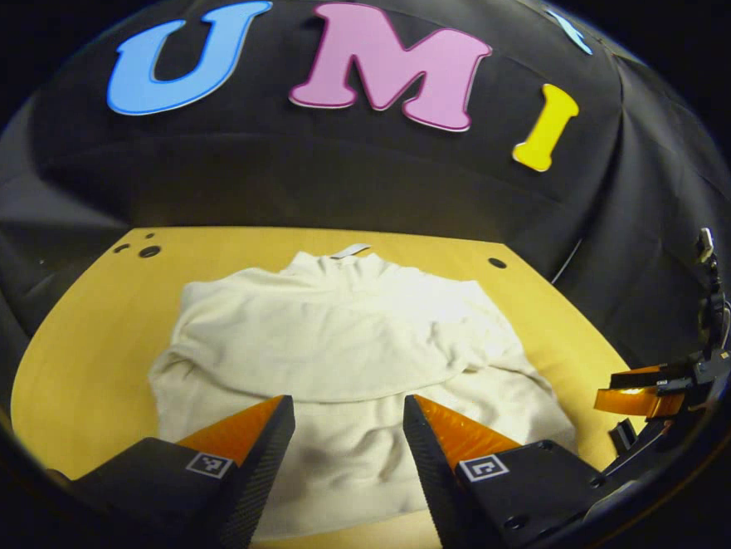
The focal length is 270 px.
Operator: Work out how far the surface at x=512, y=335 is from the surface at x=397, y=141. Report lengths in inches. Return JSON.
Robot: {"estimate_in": 18.0}
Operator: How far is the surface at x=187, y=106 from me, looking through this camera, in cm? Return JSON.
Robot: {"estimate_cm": 31.4}
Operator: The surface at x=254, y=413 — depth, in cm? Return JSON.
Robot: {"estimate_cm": 10.3}
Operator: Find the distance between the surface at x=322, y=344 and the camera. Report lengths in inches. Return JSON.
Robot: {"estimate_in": 12.0}
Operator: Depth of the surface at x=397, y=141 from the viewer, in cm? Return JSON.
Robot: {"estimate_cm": 46.9}
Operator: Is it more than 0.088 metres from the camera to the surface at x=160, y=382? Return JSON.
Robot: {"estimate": true}
